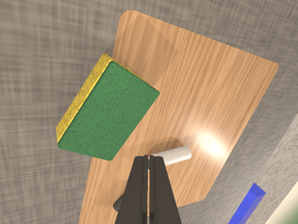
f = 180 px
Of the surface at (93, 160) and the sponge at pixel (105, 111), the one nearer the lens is the sponge at pixel (105, 111).
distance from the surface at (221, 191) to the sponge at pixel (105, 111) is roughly 42.2 cm
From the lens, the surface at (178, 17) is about 18.8 cm away.
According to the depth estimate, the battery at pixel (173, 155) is 26.8 cm from the camera.
